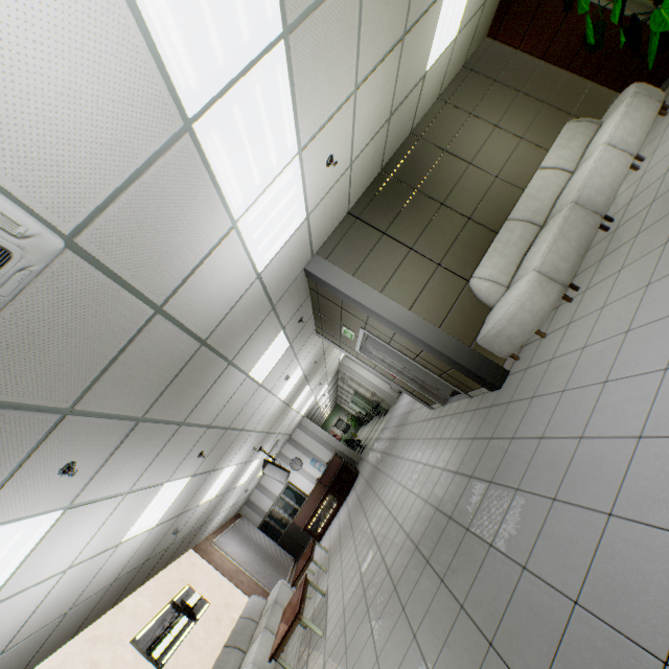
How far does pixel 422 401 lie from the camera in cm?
763

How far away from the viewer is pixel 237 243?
10.6 feet

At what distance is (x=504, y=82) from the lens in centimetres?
630

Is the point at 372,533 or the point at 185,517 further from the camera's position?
the point at 185,517

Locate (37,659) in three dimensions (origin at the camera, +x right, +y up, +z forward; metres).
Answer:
(-4.13, -4.50, 4.64)

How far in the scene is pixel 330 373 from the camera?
15625 millimetres

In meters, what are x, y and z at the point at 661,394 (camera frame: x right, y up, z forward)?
(1.99, -0.37, 2.04)

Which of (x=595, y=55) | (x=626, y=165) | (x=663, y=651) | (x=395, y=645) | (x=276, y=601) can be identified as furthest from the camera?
(x=276, y=601)

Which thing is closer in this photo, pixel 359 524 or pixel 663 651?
pixel 663 651

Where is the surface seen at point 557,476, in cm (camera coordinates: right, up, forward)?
(164, -104, 246)

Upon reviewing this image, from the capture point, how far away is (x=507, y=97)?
20.3ft

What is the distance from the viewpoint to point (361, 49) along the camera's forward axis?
10.5 feet

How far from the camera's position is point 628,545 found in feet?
5.50

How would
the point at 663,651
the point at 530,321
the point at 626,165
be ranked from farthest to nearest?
the point at 626,165
the point at 530,321
the point at 663,651

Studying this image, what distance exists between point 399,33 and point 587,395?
413 centimetres

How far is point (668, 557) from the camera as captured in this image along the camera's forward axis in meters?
1.48

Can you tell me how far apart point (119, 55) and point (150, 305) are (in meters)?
1.62

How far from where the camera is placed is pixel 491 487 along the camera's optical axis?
3.22 m

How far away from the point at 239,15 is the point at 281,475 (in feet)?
33.8

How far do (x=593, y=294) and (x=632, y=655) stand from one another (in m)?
3.33

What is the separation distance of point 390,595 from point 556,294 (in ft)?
13.4

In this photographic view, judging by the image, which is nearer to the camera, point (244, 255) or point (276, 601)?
point (244, 255)

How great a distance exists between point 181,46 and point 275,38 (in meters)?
0.80
